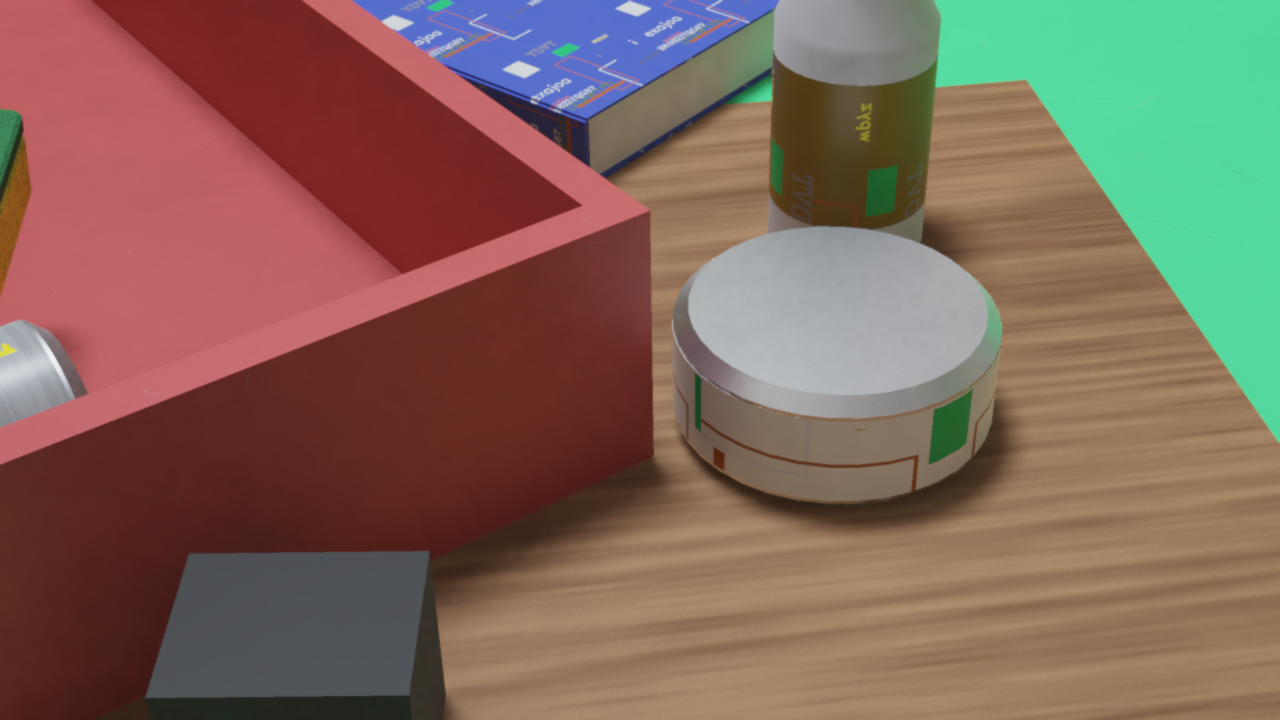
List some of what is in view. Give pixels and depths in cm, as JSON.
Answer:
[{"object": "block", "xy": [301, 639], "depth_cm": 35.4}]

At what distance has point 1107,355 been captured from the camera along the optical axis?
0.50m

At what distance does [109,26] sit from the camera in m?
0.68

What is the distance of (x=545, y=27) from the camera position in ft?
2.03

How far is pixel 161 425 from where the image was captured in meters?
0.37

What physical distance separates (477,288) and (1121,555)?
16.9cm

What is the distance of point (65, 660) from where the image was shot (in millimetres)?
383

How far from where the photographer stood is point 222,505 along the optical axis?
0.39 m

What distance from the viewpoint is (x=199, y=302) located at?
0.52 m

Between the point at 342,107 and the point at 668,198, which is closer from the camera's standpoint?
the point at 342,107

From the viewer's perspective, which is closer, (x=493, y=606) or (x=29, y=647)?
(x=29, y=647)

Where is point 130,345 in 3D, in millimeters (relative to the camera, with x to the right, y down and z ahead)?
(-145, -4, 507)

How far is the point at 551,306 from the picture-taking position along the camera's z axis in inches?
16.51

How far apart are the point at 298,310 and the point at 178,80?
161 millimetres

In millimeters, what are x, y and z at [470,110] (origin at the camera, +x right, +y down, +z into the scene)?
(-44, -65, 465)

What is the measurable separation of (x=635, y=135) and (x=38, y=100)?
0.21 m

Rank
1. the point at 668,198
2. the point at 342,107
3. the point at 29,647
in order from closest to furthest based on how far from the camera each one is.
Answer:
the point at 29,647
the point at 342,107
the point at 668,198
